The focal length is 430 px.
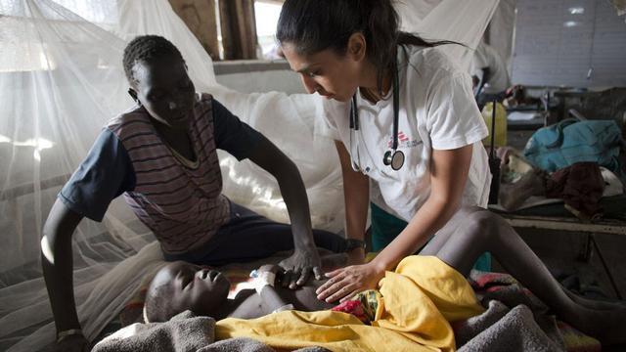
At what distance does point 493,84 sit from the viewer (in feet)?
17.4

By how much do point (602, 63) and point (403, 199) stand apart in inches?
244

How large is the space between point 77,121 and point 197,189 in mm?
625

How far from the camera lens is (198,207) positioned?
1.57 m

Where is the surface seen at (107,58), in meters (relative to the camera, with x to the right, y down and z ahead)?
(-0.91, -0.52, 1.91)

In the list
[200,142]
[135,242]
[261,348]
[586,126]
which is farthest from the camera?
[586,126]

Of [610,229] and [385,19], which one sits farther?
[610,229]

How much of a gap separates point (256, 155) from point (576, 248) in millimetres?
2221

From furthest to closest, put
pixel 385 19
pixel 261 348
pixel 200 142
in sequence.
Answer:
pixel 200 142
pixel 385 19
pixel 261 348

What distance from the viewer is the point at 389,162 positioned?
1331 millimetres

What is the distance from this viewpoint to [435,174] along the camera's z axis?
1221 millimetres

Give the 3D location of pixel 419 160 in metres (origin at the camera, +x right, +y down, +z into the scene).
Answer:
(0.32, -0.05, 1.29)

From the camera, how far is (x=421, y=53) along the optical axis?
1.22 meters

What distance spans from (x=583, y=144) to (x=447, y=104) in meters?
2.71

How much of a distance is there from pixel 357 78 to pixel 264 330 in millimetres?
688

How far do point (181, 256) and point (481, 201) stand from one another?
1.10m

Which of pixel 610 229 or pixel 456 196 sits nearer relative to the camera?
pixel 456 196

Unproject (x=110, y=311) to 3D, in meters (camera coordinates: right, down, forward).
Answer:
(-0.73, 0.49, 1.56)

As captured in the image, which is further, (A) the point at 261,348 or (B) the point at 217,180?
(B) the point at 217,180

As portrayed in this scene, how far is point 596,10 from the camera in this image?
585cm

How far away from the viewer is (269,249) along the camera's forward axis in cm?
173

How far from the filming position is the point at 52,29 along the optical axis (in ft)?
5.39

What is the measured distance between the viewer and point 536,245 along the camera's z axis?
109 inches
